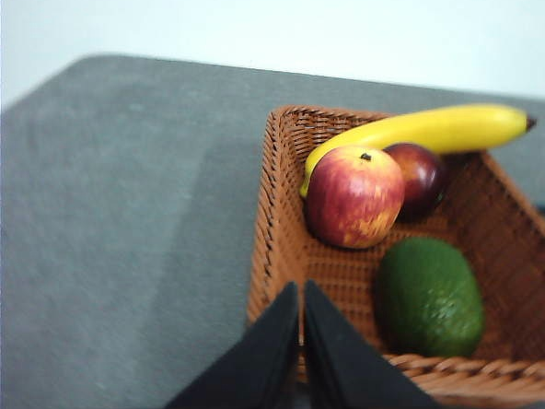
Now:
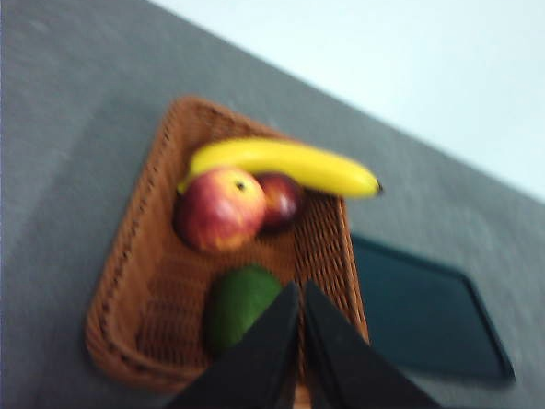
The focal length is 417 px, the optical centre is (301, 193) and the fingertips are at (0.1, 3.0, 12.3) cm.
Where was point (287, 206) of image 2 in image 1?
[427, 174]
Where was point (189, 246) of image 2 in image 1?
[331, 245]
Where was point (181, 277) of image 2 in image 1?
[335, 279]
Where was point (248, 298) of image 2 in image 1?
[425, 267]
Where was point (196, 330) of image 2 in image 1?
[373, 331]
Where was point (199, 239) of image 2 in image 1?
[340, 228]
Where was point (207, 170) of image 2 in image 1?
[326, 153]
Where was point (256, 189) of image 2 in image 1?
[386, 157]
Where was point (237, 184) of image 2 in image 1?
[364, 156]
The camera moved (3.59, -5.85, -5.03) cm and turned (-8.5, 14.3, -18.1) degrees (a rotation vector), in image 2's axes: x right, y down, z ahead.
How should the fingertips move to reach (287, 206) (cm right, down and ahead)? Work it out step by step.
In image 1: (427, 174)
Lens distortion: small
Corrected for the turn = (427, 174) rotated by (8.5, -14.3, 18.1) degrees = (331, 137)
Disparity in y = 137 − 206 = -69 px
Pixels from centre = 137 − 193 = -56 px
Depth = (focal length × move down − pixels from centre × move ahead) ÷ disparity = (417 × (-5.85) − (-56) × (-5.03)) ÷ (-69) = (-2439.45 − 281.68) ÷ (-69) = -2721.13 ÷ (-69) = 39.4 cm
Right of the camera = (x − centre x) × depth ÷ focal length = (287 − 301) × 39.4 ÷ 417 = -1.3 cm
Down from the camera = (y − centre y) × depth ÷ focal length = (206 − 193) × 39.4 ÷ 417 = 1.2 cm
Offset = (right, down, depth) − fingertips = (-1.3, 1.2, 39.4) − (0.1, 3.0, 12.3) = (-1.4, -1.8, 27.1) cm
If I closed now, would that point be between the fingertips? no
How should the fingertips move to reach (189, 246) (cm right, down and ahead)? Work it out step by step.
In image 1: (331, 245)
Lens distortion: small
Corrected for the turn = (331, 245) rotated by (8.5, -14.3, 18.1) degrees = (220, 174)
Disparity in y = 174 − 246 = -72 px
Pixels from centre = 174 − 193 = -19 px
Depth = (focal length × move down − pixels from centre × move ahead) ÷ disparity = (417 × (-5.85) − (-19) × (-5.03)) ÷ (-72) = (-2439.45 − 95.57) ÷ (-72) = -2535.02 ÷ (-72) = 35.2 cm
Right of the camera = (x − centre x) × depth ÷ focal length = (189 − 301) × 35.2 ÷ 417 = -9.5 cm
Down from the camera = (y − centre y) × depth ÷ focal length = (246 − 193) × 35.2 ÷ 417 = 4.5 cm
Offset = (right, down, depth) − fingertips = (-9.5, 4.5, 35.2) − (0.1, 3.0, 12.3) = (-9.6, 1.5, 22.9) cm
If I closed now, would that point be between the fingertips? no
